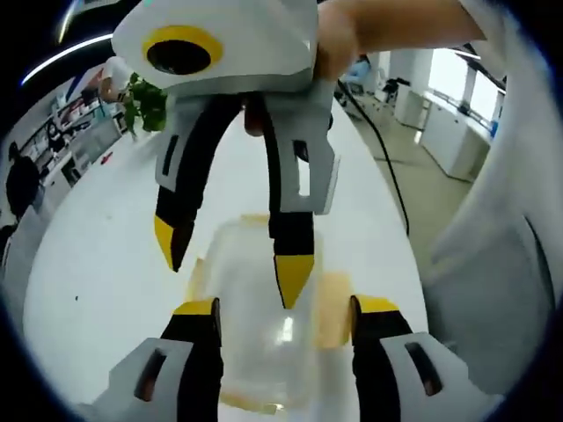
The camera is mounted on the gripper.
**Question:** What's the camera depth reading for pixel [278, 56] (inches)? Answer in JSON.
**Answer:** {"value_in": 2.0}

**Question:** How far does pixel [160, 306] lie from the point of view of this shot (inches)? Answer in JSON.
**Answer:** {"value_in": 7.2}

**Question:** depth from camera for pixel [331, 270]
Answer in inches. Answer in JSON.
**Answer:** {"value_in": 8.9}

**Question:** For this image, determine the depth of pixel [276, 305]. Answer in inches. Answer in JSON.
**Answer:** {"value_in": 7.8}

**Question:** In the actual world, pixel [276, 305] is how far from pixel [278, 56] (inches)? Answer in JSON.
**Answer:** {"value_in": 8.7}

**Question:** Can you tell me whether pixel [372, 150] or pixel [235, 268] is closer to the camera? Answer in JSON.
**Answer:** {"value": "pixel [235, 268]"}

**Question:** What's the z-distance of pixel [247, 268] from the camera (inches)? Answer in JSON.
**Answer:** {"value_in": 9.0}

